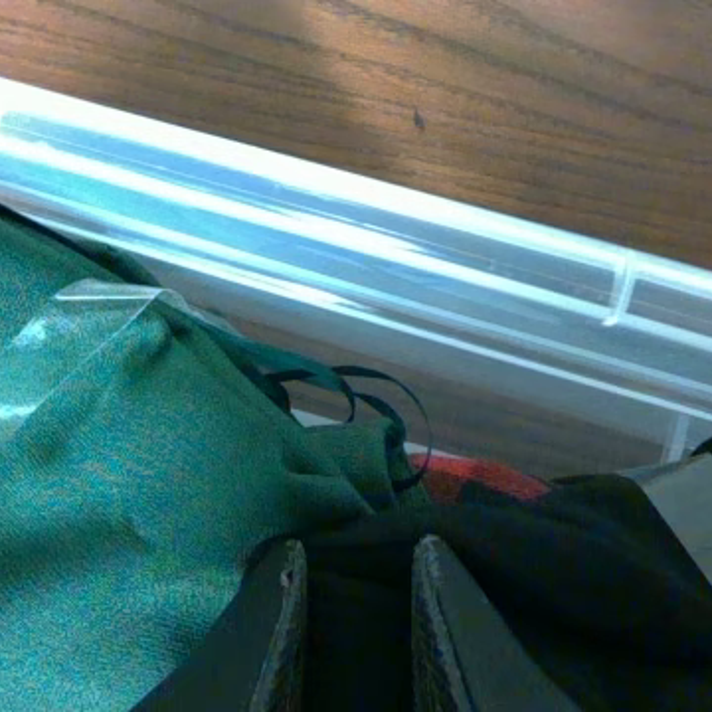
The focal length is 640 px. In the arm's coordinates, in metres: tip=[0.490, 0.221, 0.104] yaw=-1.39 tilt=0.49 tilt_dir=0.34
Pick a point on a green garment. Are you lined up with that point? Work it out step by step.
Green garment: at (54, 590)
Going straight down, the gripper lands at: (357, 588)
Error right in the image ≈ -0.051 m
Error up in the image ≈ -0.004 m
Image right, in the arm's axes = (cos(yaw), sin(yaw)) = (cos(-1.39), sin(-1.39)) = (0.180, -0.984)
Image up, in the arm's axes = (-sin(yaw), cos(yaw)) = (0.984, 0.180)
Move = error right * image right + error up * image up = -0.051 * (0.180, -0.984) + (-0.004) * (0.984, 0.180) = (-0.013, 0.049) m
Goal = tip + move = (0.490, 0.221) + (-0.013, 0.049) = (0.477, 0.270) m
Length of the move = sqrt((-0.013)^2 + 0.049^2) = 0.051 m
Lined up (within 0.02 m)? 0.051 >= 0.02, so no
